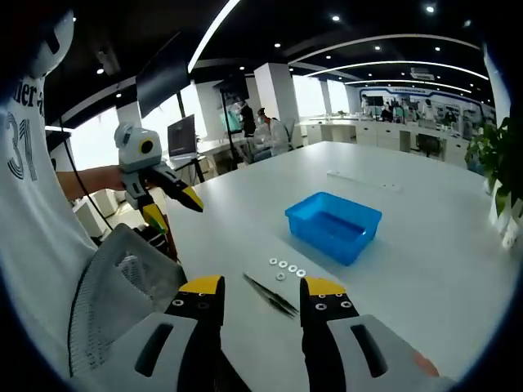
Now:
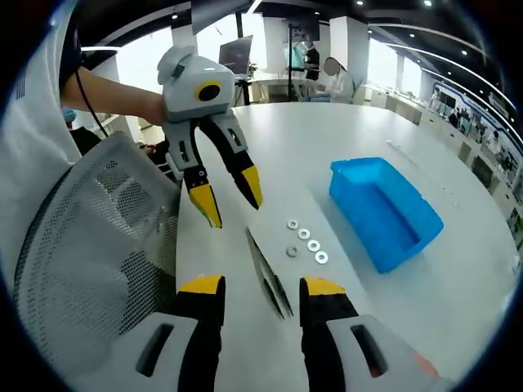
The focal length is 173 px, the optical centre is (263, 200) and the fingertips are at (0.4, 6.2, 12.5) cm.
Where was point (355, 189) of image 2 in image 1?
[308, 221]
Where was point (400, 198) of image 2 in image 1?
[344, 212]
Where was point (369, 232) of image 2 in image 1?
[327, 244]
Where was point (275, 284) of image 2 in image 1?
[277, 298]
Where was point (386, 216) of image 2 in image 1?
[336, 229]
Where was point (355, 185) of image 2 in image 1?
[306, 220]
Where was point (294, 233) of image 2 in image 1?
[276, 266]
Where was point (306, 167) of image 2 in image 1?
[267, 219]
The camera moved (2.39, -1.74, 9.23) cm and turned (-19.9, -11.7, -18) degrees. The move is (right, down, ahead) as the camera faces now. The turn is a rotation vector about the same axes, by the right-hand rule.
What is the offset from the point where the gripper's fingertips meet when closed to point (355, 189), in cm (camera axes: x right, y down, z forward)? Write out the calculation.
In image 1: (308, 221)
Lens distortion: small
With the camera's turn undone = (308, 221) rotated by (19.9, 11.7, 18) degrees = (349, 180)
Parallax in y = 180 - 189 = -9 px, too small to triangulate
Depth ≈ 19.0 cm
Right of the camera ≈ 11.4 cm
Down from the camera ≈ -1.4 cm
Offset = (right, down, depth) - fingertips = (11.4, -1.4, 19.0) - (0.4, 6.2, 12.5) = (11.0, -7.6, 6.5) cm
Would the fingertips close on that exact spot? no
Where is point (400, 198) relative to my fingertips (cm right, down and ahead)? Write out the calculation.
In image 1: (344, 212)
Lens distortion: too large to triangulate
Depth ≈ 21.6 cm
Right of the camera ≈ 22.4 cm
Down from the camera ≈ -0.4 cm
Offset = (right, down, depth) - fingertips = (22.4, -0.4, 21.6) - (0.4, 6.2, 12.5) = (22.0, -6.6, 9.1) cm
Would the fingertips close on that exact spot? no
